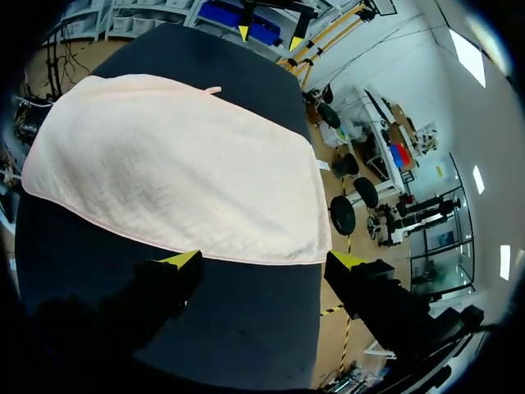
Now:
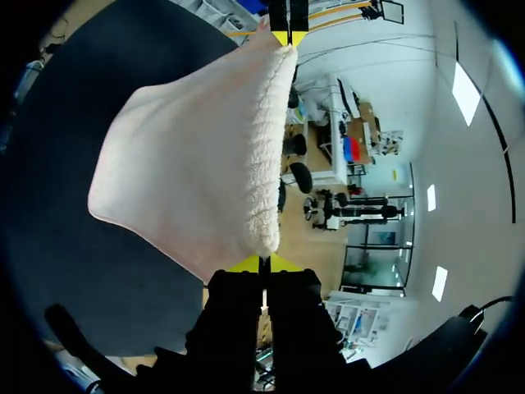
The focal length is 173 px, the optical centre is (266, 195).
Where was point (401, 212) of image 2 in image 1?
[457, 203]
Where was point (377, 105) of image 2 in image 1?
[405, 104]
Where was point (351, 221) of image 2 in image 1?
[413, 229]
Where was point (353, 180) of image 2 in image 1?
[403, 189]
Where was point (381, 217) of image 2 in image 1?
[440, 215]
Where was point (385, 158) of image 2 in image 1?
[427, 156]
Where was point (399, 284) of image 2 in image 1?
[466, 282]
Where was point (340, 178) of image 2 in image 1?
[398, 186]
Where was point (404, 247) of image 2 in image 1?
[463, 242]
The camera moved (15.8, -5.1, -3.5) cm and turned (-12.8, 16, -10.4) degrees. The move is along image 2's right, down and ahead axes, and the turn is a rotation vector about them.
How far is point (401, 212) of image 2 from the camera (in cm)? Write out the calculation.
Same point in image 1: (457, 203)
Lens distortion: too large to triangulate
Estimated depth ≈ 205.9 cm
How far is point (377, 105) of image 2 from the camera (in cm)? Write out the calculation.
Same point in image 1: (405, 104)
Lens distortion: too large to triangulate
Estimated depth ≈ 226.4 cm
